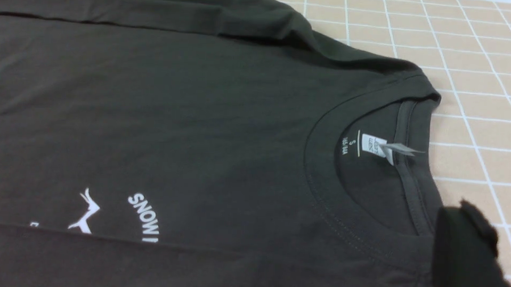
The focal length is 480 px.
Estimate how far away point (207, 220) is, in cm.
28.9
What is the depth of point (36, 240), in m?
0.263
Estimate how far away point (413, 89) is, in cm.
42.2
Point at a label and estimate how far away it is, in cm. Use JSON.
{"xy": [372, 142], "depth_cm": 36.2}
